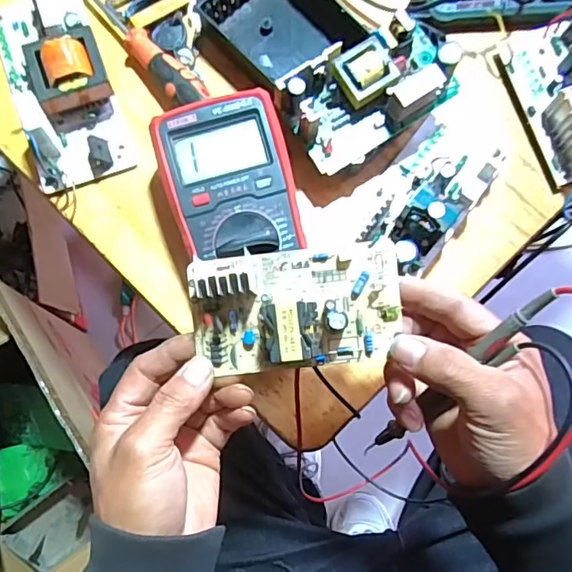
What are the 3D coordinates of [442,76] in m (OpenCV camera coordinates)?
(0.109, -0.142, 0.404)

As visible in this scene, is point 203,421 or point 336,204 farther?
point 336,204

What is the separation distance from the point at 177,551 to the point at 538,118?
0.416 meters

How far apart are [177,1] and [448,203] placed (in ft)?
0.906

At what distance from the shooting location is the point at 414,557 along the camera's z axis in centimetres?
48.0

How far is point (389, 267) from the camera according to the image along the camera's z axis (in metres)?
0.321

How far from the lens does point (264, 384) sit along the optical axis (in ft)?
1.315

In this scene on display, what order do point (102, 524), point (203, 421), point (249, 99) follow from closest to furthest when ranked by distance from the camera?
point (102, 524) → point (203, 421) → point (249, 99)

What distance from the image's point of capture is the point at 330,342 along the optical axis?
0.317 meters

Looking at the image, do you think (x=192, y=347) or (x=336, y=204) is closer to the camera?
(x=192, y=347)

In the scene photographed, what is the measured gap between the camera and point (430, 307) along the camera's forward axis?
32.0 cm

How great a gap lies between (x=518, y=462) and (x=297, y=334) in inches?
5.44

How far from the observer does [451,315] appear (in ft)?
1.049

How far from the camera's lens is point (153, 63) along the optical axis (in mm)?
445

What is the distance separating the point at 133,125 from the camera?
0.454m

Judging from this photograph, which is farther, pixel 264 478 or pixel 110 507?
pixel 264 478

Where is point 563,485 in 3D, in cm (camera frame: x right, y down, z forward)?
(15.5, 11.2, 28.4)

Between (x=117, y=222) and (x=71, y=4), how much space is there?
0.188 meters

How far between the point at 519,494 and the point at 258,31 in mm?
402

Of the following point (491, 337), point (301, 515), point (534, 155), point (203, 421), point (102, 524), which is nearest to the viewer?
point (102, 524)

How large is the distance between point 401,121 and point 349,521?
662mm

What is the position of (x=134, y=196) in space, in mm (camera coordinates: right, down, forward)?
(-121, -67, 440)

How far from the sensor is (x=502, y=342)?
299 millimetres
